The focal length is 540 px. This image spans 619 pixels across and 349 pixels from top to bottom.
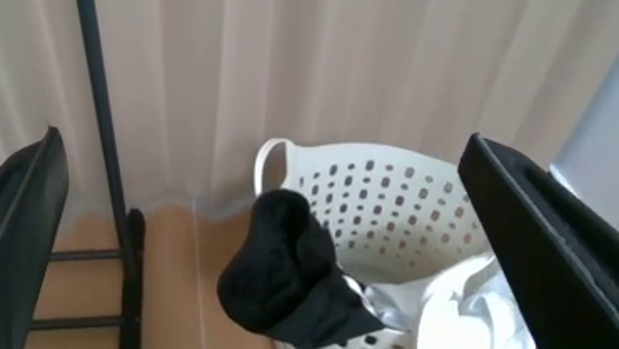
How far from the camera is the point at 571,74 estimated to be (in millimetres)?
1194

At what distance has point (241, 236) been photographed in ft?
4.012

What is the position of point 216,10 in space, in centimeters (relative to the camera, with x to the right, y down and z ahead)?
(-16.0, -28.0, 91.7)

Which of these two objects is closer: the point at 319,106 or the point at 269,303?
the point at 269,303

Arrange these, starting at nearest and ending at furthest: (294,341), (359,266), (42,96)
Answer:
1. (294,341)
2. (42,96)
3. (359,266)

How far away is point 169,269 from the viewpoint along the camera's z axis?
1.124m

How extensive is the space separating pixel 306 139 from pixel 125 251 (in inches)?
17.17

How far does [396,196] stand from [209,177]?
40.6 cm

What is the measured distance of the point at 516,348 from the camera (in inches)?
26.43

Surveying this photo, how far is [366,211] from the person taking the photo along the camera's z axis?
1.078 meters

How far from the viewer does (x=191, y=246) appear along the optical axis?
1.180 meters

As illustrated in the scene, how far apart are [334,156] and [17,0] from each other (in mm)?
601

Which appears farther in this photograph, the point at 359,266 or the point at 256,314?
the point at 359,266

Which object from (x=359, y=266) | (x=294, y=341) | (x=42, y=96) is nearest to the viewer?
(x=294, y=341)

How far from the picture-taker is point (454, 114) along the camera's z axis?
4.023ft

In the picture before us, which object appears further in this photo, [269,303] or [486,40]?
[486,40]

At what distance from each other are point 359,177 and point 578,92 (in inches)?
20.80

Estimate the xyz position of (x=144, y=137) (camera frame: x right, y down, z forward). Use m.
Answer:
(-0.346, -0.077, 1.105)

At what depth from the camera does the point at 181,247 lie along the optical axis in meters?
1.171

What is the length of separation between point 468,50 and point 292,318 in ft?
2.249

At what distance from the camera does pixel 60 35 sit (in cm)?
92.8

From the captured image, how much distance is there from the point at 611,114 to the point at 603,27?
0.189 metres

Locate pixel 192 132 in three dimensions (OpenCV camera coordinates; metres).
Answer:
(-0.246, -0.088, 1.124)
